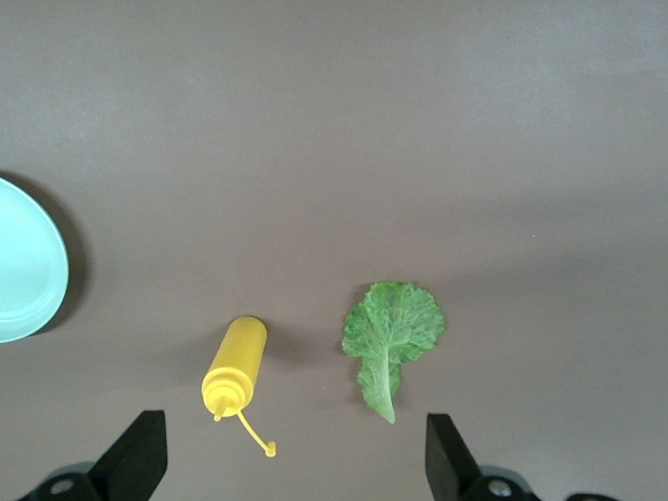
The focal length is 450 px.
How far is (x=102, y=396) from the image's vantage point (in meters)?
0.547

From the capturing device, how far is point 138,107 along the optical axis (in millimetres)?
471

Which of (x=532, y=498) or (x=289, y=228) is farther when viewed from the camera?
(x=289, y=228)

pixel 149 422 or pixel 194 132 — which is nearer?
pixel 149 422

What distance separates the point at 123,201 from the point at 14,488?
1.393 feet

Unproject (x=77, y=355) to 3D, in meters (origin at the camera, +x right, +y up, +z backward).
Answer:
(-0.315, -0.129, -0.533)

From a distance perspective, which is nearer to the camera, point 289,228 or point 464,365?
point 289,228

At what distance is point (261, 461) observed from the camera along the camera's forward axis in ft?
1.900

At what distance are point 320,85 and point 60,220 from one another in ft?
1.073

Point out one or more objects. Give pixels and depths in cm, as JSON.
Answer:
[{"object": "table there", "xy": [292, 467], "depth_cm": 58.3}, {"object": "lettuce", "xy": [393, 327], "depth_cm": 52.1}]

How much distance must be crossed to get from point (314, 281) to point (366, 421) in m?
0.202

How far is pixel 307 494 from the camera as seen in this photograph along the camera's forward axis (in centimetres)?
59.4

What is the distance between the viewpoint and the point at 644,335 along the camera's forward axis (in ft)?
1.838

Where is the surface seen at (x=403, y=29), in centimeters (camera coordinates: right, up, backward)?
(7.2, 23.0, -46.5)

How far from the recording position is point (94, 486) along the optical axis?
0.109 m

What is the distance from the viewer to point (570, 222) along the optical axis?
52.2 cm

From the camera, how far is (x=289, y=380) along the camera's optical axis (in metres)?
0.553

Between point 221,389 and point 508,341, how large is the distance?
1.176 ft
